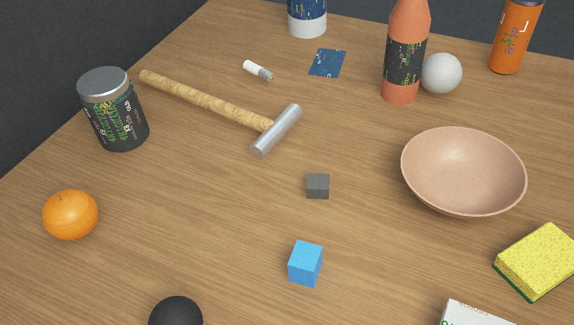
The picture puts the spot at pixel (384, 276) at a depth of 537 mm.
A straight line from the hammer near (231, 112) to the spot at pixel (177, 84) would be 122 mm long.
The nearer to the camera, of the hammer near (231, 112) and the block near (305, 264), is the block.
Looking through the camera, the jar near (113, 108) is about 641 mm away.
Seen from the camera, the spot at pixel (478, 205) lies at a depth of 595 mm.
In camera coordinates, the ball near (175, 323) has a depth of 456 mm.
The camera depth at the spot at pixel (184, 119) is 753 mm.
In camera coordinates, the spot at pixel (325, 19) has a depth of 895 mm.
